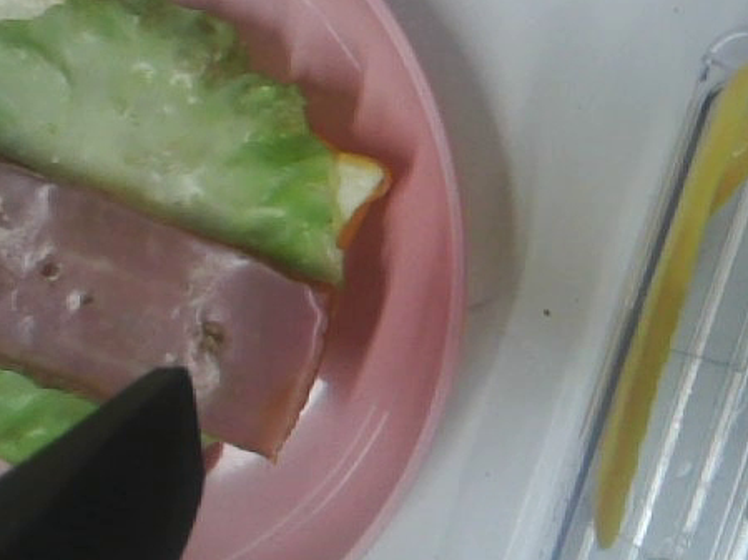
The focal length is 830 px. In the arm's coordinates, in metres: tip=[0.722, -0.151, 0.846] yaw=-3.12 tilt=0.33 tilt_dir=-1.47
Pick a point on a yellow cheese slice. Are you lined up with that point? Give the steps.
Yellow cheese slice: pixel (672, 299)
Where the gripper would land: (473, 304)
Gap right in the picture ≈ 0.037 m
Gap up in the picture ≈ 0.011 m
Picture right, in the arm's axes = (cos(yaw), sin(yaw)) = (cos(-3.12), sin(-3.12)) = (-1.000, -0.022)
Picture up, in the arm's axes = (-sin(yaw), cos(yaw)) = (0.022, -1.000)
Move = gap right × picture right + gap up × picture up = 0.037 × (-1.000, -0.022) + 0.011 × (0.022, -1.000) = (-0.037, -0.012) m
Target = tip + move = (0.722, -0.151) + (-0.037, -0.012) = (0.685, -0.163) m
Length of the move = √((-0.037)² + (-0.012)²) = 0.039 m
Lined up (within 0.02 m)? 0.039 ≥ 0.02, so no
